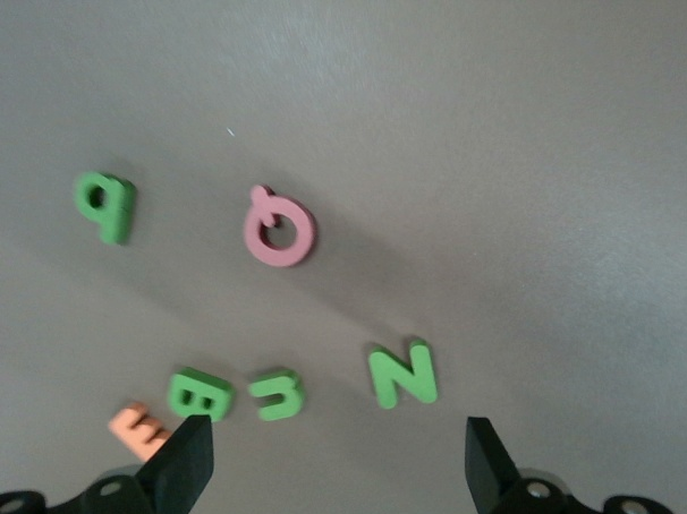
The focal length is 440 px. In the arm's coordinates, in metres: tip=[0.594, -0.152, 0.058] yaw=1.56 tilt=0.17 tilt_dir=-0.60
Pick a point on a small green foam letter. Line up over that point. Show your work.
Small green foam letter: at (389, 370)
Going straight down, the gripper lands at: (358, 368)
Offset right in the picture: about 0.016 m
Offset up in the picture: about 0.001 m
Picture right, in the arm's axes = (cos(yaw), sin(yaw)) = (cos(1.56), sin(1.56)) = (0.011, 1.000)
Picture up, in the arm's axes = (-sin(yaw), cos(yaw)) = (-1.000, 0.011)
Move = offset right * picture right + offset up * picture up = 0.016 * (0.011, 1.000) + 0.001 * (-1.000, 0.011) = (-0.001, 0.016) m
New position = tip + move = (0.594, -0.152) + (-0.001, 0.016) = (0.593, -0.136) m
Length of the move = sqrt((-0.001)^2 + 0.016^2) = 0.016 m
Already lined up (within 0.02 m)? 0.016 < 0.02, so yes
